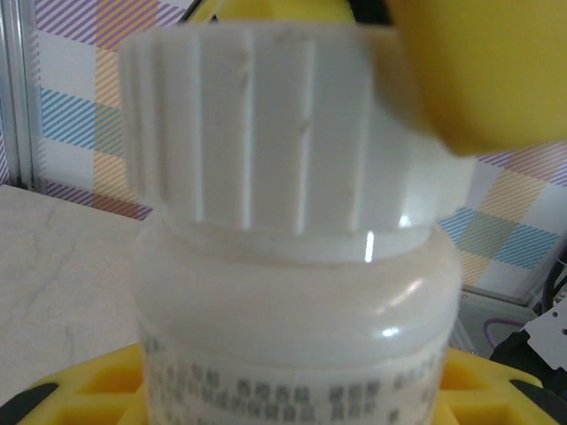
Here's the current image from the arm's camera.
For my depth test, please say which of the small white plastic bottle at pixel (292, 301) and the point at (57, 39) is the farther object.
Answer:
That's the point at (57, 39).
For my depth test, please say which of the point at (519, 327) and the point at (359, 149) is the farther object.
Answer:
That's the point at (519, 327).
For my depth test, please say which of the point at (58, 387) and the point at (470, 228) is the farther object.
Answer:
That's the point at (470, 228).
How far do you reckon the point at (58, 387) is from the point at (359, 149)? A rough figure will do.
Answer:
Estimated: 3 in.
